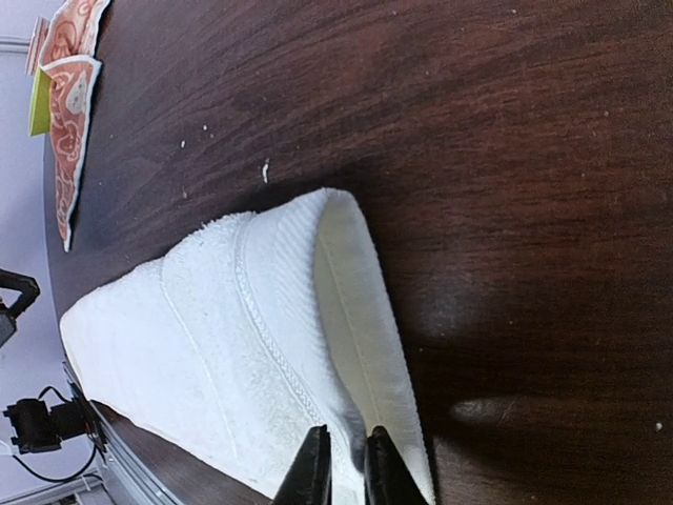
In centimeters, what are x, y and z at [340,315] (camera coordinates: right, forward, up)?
(0.0, 9.6, -1.8)

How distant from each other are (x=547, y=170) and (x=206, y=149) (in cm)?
13.5

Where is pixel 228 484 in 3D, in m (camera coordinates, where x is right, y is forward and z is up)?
(-0.069, 0.179, -0.144)

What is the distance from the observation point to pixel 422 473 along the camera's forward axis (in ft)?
0.312

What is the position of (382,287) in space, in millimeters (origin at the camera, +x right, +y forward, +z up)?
(11, 97, -10)

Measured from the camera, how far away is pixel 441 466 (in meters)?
0.094

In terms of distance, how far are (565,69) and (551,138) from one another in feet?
0.057

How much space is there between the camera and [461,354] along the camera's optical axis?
0.088 metres

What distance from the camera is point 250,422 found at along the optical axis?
135mm

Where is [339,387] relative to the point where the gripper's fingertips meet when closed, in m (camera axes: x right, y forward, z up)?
(-0.002, -0.006, 0.020)

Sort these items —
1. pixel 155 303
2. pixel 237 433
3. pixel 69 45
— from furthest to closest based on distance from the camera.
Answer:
pixel 69 45
pixel 155 303
pixel 237 433

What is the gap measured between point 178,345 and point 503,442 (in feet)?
0.488

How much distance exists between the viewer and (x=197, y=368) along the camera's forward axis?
0.154 meters

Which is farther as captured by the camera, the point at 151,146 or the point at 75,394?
the point at 75,394

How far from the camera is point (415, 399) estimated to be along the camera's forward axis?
9.8 centimetres

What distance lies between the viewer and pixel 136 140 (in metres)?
0.199

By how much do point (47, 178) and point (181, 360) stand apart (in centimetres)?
60.0

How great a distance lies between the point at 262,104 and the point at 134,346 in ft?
0.593

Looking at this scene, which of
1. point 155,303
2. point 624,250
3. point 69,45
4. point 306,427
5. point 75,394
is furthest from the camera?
point 75,394

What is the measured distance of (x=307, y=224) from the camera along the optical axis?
0.085 meters

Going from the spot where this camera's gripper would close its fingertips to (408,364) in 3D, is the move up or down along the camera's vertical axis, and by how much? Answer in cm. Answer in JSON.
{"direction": "up", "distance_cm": 2.2}

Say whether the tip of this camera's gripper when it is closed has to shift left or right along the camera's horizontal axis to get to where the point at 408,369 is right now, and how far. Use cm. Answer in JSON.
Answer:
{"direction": "right", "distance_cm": 1.8}

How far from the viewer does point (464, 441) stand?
0.293ft

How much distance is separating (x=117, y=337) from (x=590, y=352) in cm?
27.9

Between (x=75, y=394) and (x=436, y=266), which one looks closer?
(x=436, y=266)

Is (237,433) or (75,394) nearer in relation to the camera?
(237,433)

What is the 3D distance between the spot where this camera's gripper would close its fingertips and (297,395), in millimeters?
26
